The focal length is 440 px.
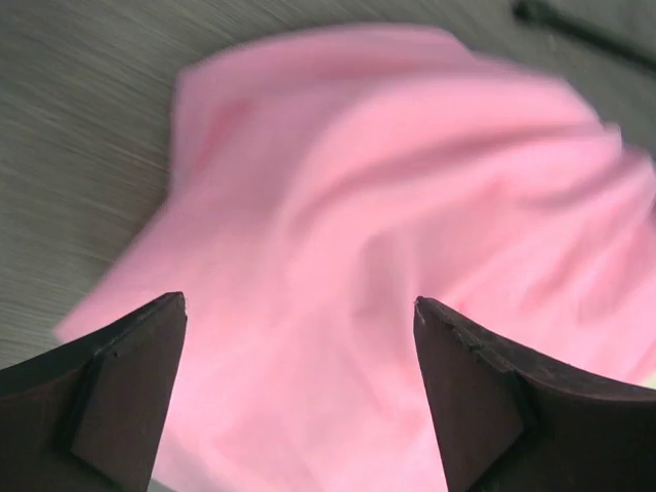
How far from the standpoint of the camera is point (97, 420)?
0.279 feet

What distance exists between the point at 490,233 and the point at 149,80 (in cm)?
21.9

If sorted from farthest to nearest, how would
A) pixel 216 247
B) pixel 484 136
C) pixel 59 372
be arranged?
pixel 484 136 → pixel 216 247 → pixel 59 372

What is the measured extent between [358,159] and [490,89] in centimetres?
9.2

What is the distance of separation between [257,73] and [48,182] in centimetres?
13.3

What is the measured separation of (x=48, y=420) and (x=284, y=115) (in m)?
0.190

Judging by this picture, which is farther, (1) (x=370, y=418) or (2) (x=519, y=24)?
(2) (x=519, y=24)

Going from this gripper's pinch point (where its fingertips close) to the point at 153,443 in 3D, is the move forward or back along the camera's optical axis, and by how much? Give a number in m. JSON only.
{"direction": "back", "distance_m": 0.032}

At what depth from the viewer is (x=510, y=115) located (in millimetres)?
271

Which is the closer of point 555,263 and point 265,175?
point 265,175

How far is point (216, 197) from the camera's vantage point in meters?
0.222

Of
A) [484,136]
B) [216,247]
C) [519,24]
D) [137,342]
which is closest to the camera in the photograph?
[137,342]

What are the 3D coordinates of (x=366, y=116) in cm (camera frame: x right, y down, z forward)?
(2.0, -6.8, 23.4)

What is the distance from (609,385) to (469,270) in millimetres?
199

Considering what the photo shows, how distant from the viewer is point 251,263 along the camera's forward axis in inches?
8.85

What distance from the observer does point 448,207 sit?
26.3 centimetres

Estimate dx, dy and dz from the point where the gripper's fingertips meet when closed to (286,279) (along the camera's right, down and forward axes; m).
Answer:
(-0.012, -0.001, 0.085)

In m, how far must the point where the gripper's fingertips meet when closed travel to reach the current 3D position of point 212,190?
0.101

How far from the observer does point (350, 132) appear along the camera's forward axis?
0.232 m

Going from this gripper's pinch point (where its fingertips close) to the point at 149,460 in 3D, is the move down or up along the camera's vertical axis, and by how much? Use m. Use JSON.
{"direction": "down", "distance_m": 0.038}

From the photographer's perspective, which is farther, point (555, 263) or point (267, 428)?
point (555, 263)

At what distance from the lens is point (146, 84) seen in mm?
248

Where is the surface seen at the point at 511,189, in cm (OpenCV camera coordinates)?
(11.2, -3.5, 27.6)

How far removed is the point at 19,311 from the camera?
0.250m

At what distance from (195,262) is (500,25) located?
0.290 m

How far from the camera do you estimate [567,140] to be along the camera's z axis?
282mm

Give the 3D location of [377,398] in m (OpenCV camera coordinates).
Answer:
(0.030, 0.093, 0.270)
